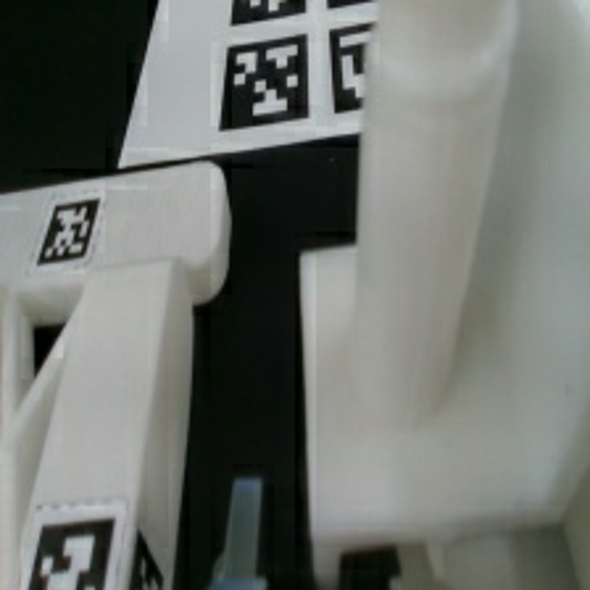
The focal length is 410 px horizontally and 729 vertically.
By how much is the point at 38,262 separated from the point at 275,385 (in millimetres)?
98

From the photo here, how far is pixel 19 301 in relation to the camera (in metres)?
0.159

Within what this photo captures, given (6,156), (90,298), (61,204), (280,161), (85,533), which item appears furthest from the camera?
(6,156)

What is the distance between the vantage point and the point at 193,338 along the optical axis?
0.532ft

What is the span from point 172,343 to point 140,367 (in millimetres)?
14

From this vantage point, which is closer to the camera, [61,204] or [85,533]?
[85,533]

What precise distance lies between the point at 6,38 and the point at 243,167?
0.679ft

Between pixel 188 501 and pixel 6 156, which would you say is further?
pixel 6 156

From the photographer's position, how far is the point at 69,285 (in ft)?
0.522

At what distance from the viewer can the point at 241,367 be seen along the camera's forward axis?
0.160m

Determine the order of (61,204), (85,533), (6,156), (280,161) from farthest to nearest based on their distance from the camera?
(6,156)
(280,161)
(61,204)
(85,533)

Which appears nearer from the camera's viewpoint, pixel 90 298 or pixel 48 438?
pixel 48 438

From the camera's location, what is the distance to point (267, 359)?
160 mm

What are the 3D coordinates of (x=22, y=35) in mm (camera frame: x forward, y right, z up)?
(290, -193, 100)

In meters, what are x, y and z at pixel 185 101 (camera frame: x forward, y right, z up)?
(0.235, -0.064, 0.060)

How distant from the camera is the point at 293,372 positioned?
15.6 centimetres

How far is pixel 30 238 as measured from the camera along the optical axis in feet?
0.559

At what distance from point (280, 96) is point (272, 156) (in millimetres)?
30

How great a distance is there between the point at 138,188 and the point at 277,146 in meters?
0.070

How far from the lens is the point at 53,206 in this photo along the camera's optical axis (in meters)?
0.177

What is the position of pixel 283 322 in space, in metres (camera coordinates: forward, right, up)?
(0.166, -0.006, -0.007)

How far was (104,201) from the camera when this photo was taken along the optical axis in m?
0.174

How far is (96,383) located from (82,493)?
2.1 centimetres
